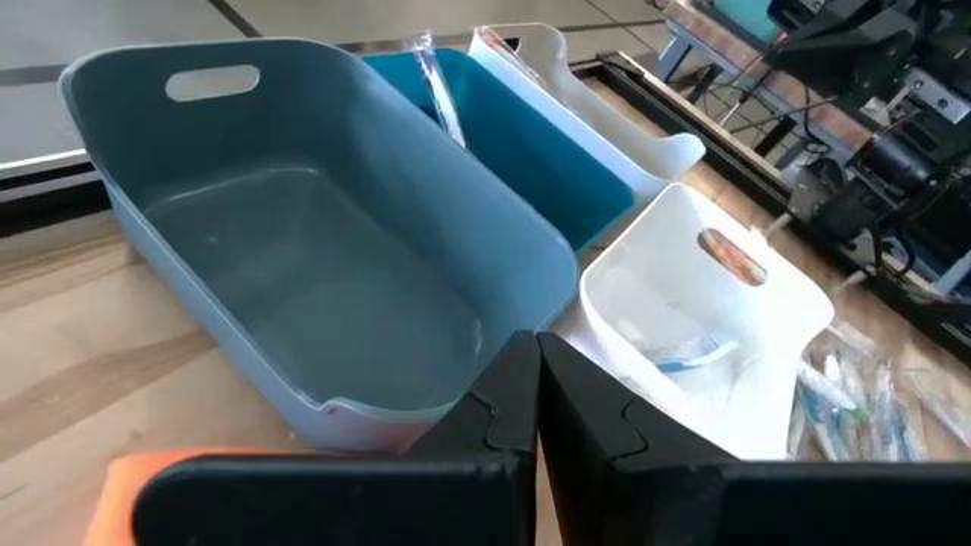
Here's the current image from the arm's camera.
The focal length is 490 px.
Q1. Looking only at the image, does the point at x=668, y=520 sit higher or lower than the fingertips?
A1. lower

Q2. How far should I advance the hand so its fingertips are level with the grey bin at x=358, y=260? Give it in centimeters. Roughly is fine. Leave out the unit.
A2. 17

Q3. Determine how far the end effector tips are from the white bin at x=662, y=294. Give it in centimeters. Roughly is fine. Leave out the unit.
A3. 31

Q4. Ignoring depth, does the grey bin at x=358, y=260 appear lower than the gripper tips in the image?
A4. no

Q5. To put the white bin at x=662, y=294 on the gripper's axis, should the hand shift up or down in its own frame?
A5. down

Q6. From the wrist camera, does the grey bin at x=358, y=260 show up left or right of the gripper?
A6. left

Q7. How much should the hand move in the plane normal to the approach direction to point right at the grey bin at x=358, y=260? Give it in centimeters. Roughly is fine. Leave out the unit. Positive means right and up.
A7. [-8, -3]

